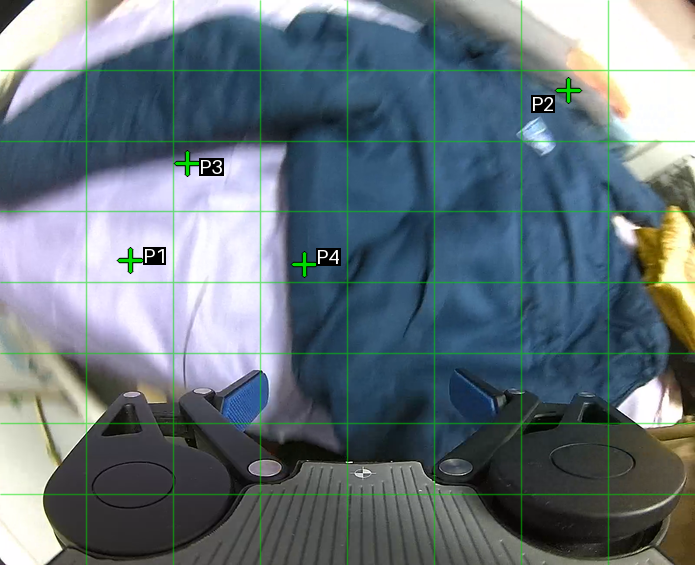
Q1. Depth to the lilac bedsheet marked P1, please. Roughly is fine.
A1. roughly 21cm

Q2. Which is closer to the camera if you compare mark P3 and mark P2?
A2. mark P3

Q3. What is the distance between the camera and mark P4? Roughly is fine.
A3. roughly 23cm

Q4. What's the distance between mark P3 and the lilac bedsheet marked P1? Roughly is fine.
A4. roughly 10cm

